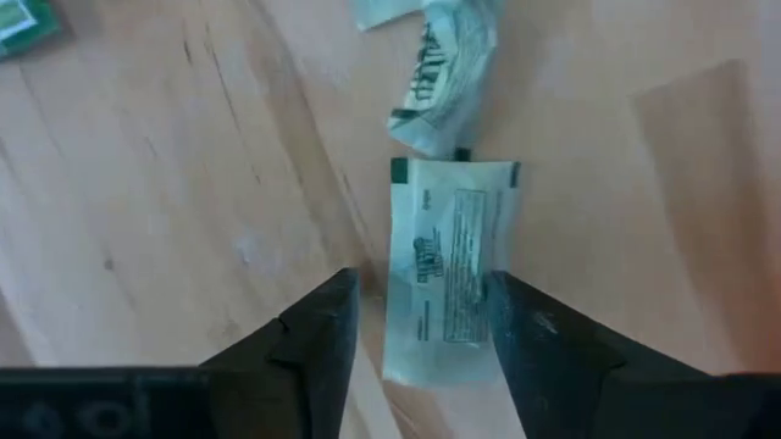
**If the green packet located at x=28, y=20 were stacked directly on top of the pale green-and-white packet located at x=454, y=199, which way would the green packet located at x=28, y=20 have to shift sideways in the image: left or right? Format: JSON**
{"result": "right"}

**If I put my fingers on the right side of the pale green-and-white packet located at x=454, y=199, from the camera's view, are they between the pale green-and-white packet located at x=454, y=199 and the green packet located at x=28, y=20? Format: JSON**
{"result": "no"}

